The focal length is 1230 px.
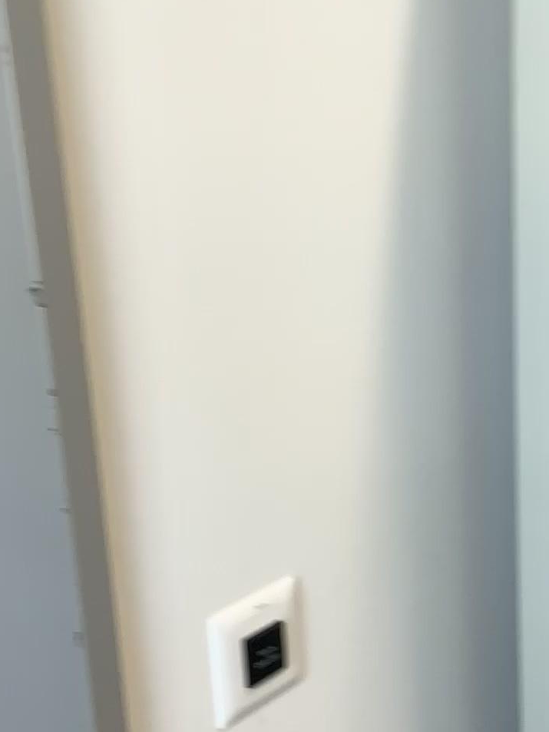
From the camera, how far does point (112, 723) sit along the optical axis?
82 centimetres

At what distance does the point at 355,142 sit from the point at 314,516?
0.29 metres

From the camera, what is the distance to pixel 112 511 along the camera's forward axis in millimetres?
817

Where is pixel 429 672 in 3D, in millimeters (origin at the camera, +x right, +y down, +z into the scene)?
(142, 281, 1118)

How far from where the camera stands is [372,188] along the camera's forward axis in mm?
964

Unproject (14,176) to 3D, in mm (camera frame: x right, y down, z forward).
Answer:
(-147, -108, 710)

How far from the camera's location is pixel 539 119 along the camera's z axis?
97 cm

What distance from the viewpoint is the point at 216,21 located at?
0.82 meters

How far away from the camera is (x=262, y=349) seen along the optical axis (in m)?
0.90

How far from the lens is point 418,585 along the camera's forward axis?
108 cm

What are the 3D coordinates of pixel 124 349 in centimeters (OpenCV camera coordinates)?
(-10, -1, 81)

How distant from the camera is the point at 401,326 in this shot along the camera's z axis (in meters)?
1.01

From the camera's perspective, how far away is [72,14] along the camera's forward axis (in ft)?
2.43
